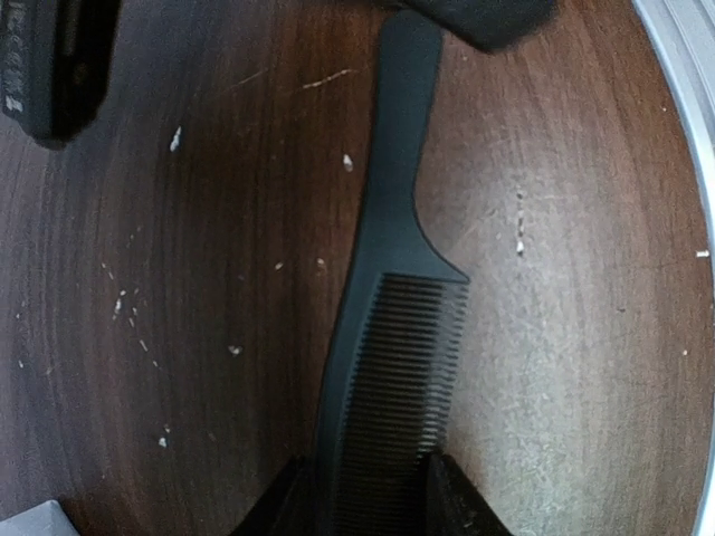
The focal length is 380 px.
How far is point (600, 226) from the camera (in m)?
0.10
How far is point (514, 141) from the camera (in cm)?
10.1
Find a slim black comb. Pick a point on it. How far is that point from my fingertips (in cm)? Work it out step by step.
Where the fingertips would meet: at (371, 474), depth: about 9.3 cm
Slim black comb: at (391, 371), depth: about 9.9 cm
Ahead = object depth - fingertip depth = 9.9 - 9.3 = 0.6 cm
Right of the fingertips: about 0.5 cm
Down from the fingertips: about -2.8 cm
Straight-line distance = sqrt(ahead^2 + right^2 + down^2) = sqrt(0.6^2 + 0.5^2 + (-2.8)^2) = 2.9 cm
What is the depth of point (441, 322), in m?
0.10
